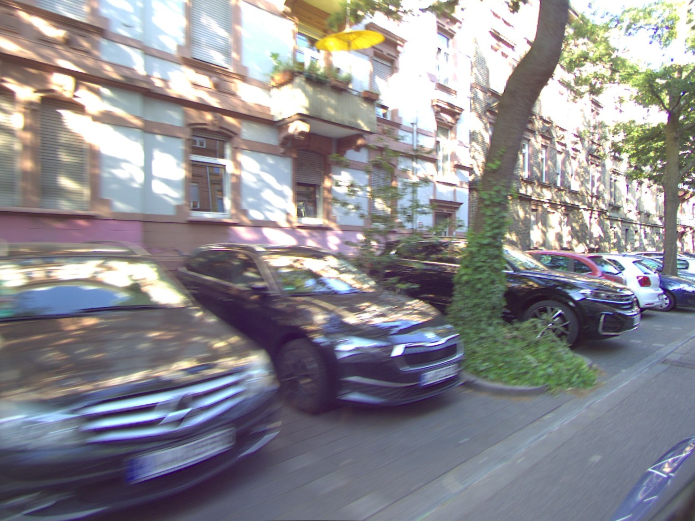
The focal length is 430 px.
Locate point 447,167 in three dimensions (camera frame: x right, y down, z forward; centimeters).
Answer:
(413, -374, 1831)

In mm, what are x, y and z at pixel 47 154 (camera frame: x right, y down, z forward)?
(-5973, -2029, 8138)

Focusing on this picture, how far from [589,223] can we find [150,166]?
93.2 ft

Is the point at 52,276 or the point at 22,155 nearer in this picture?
the point at 52,276

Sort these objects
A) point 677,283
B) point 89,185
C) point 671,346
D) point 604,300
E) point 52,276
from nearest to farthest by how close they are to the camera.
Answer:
point 52,276, point 604,300, point 671,346, point 89,185, point 677,283

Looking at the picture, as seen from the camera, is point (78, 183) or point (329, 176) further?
point (329, 176)

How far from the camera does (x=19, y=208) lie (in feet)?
24.8

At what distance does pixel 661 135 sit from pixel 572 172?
1090 cm

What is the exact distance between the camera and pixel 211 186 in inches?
551

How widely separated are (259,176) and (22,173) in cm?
542

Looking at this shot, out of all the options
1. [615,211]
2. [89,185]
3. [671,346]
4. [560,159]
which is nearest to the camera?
[671,346]

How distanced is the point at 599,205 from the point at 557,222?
601cm

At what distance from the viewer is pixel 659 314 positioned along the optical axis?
1110 centimetres

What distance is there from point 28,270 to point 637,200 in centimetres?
4364

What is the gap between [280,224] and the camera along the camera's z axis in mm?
12103

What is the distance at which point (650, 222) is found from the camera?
134 ft

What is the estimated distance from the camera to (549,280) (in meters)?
6.88

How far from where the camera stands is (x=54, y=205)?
8.24m

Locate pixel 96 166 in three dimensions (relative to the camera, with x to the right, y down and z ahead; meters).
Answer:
(-5.23, -1.89, 8.59)

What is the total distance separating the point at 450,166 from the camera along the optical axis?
1820 cm

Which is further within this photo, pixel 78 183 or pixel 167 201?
pixel 167 201

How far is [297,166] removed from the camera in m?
12.8

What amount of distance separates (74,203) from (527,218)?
2113cm
